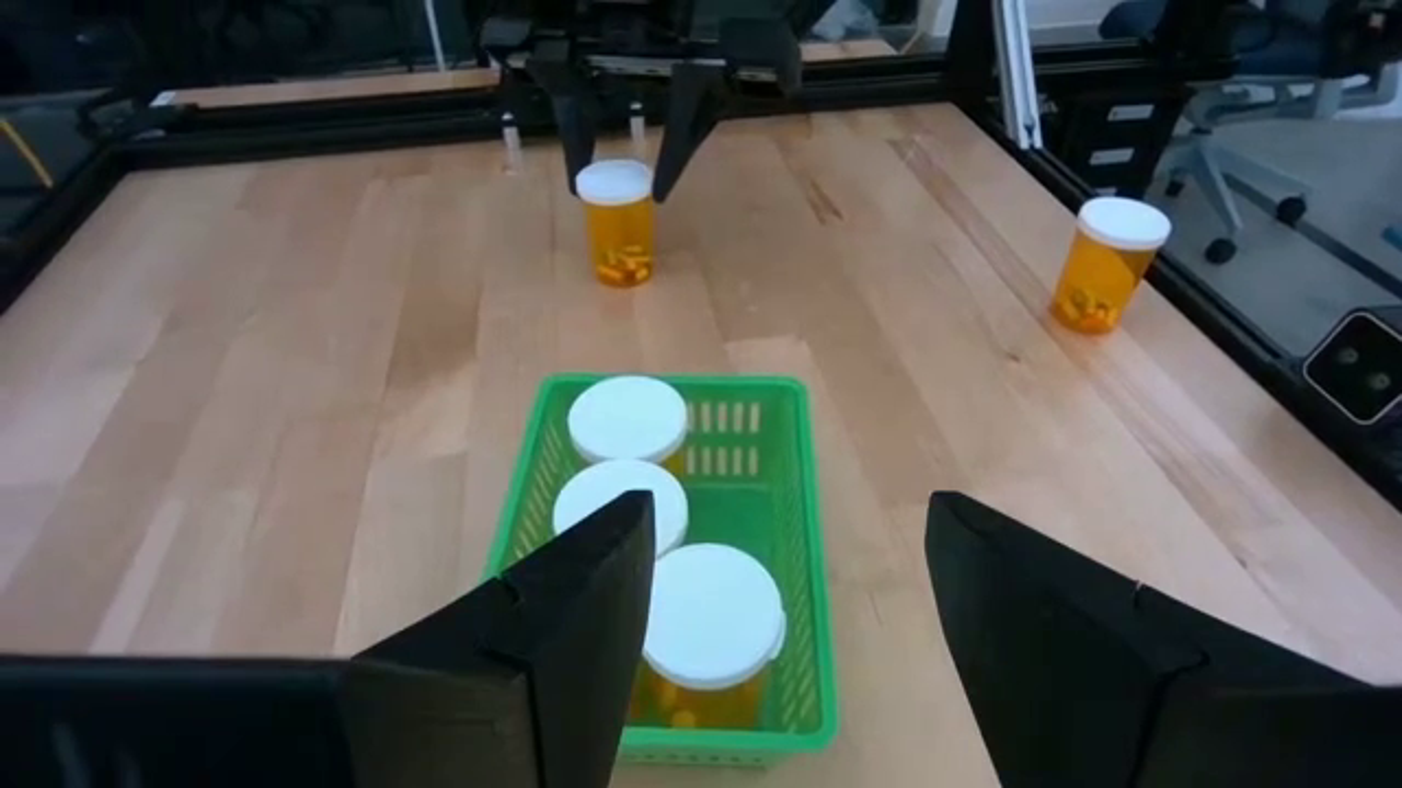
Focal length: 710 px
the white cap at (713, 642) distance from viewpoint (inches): 8.1
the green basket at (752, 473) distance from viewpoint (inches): 13.1
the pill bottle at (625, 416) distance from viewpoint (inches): 10.7
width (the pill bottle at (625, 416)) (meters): 0.047
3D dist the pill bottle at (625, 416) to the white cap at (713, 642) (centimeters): 9.9
